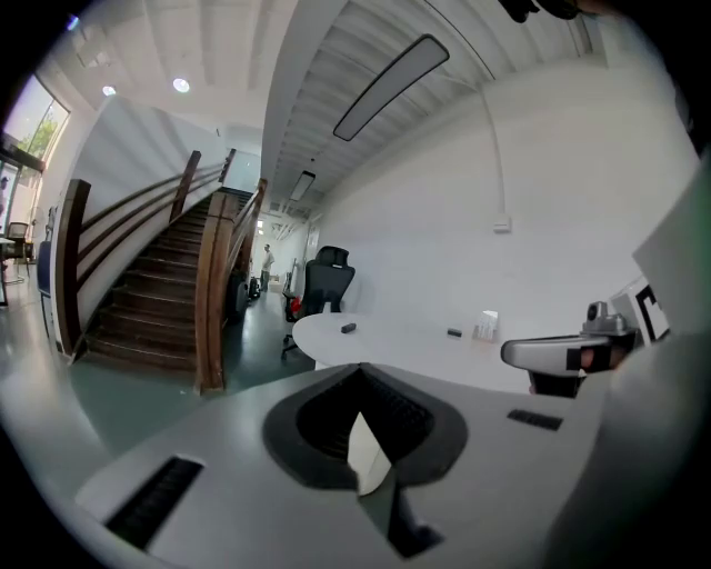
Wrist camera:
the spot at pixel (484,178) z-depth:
29.1 inches
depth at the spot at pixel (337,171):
95.3 inches
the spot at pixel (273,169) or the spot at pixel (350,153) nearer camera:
the spot at pixel (350,153)
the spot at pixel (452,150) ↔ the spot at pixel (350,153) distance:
59.4 inches
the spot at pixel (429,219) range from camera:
42.6 inches
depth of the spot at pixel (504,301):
25.1 inches
